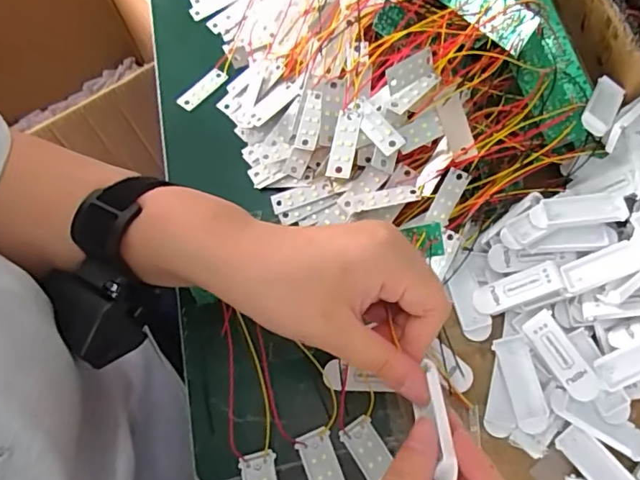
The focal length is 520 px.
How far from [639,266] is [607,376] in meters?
0.069

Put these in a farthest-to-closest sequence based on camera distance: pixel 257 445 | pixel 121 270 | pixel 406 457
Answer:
pixel 257 445 > pixel 121 270 > pixel 406 457

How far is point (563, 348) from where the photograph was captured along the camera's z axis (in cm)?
30.7

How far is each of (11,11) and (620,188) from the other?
1378mm

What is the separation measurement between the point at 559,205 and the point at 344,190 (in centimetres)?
15.2

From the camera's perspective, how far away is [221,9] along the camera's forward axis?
19.15 inches

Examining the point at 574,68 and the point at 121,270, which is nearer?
the point at 121,270

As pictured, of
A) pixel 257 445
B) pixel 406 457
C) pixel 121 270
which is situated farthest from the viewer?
pixel 257 445

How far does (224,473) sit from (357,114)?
241 mm

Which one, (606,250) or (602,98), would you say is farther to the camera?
(602,98)

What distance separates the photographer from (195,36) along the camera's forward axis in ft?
1.595

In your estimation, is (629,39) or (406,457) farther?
(629,39)

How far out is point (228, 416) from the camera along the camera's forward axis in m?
0.339

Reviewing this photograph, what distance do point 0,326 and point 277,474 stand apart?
17.5 cm

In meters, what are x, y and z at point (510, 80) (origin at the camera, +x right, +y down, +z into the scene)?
(0.132, -0.109, 0.344)

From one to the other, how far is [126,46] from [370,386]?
1236mm

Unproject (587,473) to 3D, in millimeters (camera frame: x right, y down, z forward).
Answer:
(158, 138, 290)

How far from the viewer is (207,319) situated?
0.371 meters

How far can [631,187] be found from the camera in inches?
12.48

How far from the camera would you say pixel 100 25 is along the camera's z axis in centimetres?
126.0

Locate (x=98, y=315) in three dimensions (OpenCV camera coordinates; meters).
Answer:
(-0.114, 0.040, 0.282)

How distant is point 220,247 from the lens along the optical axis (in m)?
0.260

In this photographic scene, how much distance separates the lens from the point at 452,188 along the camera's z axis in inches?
13.44
